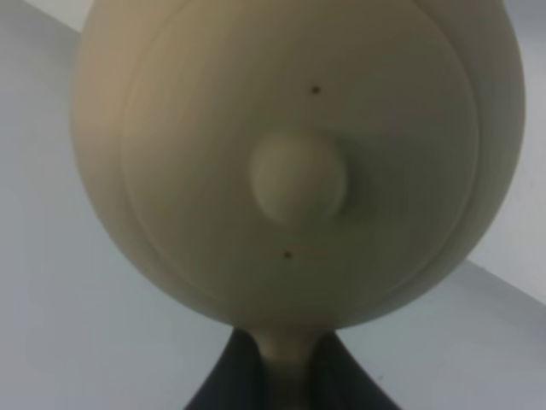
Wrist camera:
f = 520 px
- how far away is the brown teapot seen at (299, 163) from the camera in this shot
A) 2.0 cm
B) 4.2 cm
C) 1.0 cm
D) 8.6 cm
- D
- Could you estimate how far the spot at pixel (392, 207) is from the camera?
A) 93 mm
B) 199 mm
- A
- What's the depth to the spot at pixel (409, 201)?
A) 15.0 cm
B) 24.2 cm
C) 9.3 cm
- C
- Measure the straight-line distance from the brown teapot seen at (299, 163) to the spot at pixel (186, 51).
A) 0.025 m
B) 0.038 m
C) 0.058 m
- A
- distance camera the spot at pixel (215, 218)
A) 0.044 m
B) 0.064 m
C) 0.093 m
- C
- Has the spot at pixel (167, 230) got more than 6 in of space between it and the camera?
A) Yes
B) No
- B
